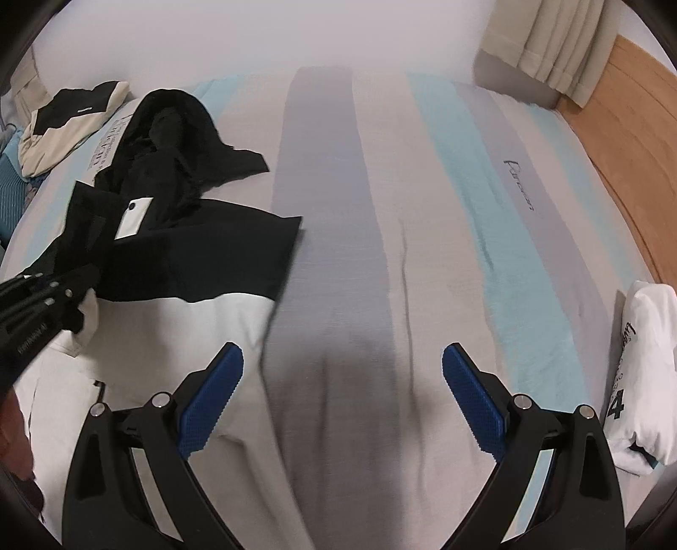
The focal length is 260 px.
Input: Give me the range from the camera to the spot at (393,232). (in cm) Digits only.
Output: 32.7
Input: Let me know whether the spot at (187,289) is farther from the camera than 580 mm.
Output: nope
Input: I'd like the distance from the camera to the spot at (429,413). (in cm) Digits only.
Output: 21.6
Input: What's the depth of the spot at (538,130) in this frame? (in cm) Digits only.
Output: 54.0
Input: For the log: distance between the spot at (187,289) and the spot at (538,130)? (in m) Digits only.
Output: 0.946
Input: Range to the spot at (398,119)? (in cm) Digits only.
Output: 46.8
